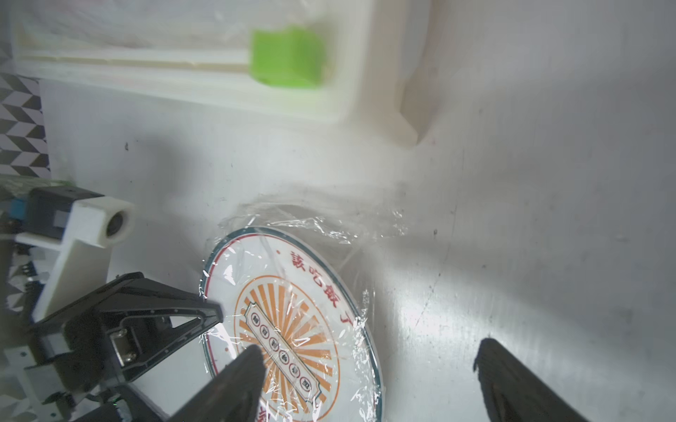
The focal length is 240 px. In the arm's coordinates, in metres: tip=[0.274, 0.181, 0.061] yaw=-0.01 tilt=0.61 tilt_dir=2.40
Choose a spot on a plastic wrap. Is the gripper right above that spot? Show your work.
Plastic wrap: at (329, 223)
Spot straight below the gripper: (387, 295)
Error right in the picture ≈ -0.040 m
Error up in the picture ≈ 0.040 m
Picture right, in the arm's axes = (cos(yaw), sin(yaw)) = (cos(-0.01), sin(-0.01)) = (1.000, -0.010)
Picture up, in the arm's axes = (-sin(yaw), cos(yaw)) = (0.010, 1.000)
Move = error right × picture right + error up × picture up = -0.040 × (1.000, -0.010) + 0.040 × (0.010, 1.000) = (-0.040, 0.040) m
Goal = tip + move = (0.274, 0.181) + (-0.040, 0.040) = (0.234, 0.221) m
Length of the move = √((-0.040)² + 0.040²) = 0.057 m
Lined up (within 0.02 m)? 0.057 ≥ 0.02, so no
